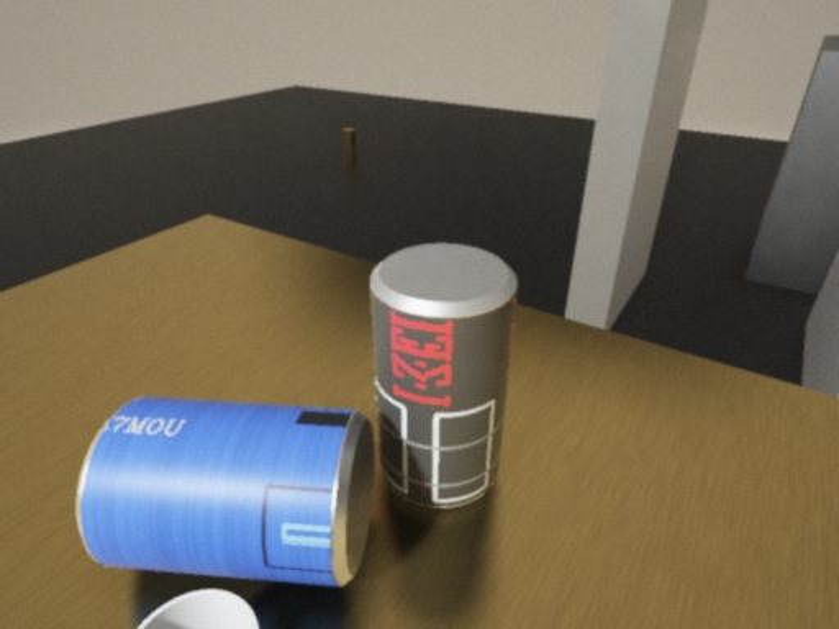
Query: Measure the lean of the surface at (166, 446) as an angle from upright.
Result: 71 deg
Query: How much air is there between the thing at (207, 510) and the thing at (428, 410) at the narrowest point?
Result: 0.006 m
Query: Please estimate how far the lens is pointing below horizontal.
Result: 31 deg
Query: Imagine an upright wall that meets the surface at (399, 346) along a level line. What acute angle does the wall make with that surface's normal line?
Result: 90 deg
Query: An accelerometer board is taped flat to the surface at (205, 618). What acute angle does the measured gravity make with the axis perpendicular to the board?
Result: 88 deg
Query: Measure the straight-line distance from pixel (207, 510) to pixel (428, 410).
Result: 0.098 m
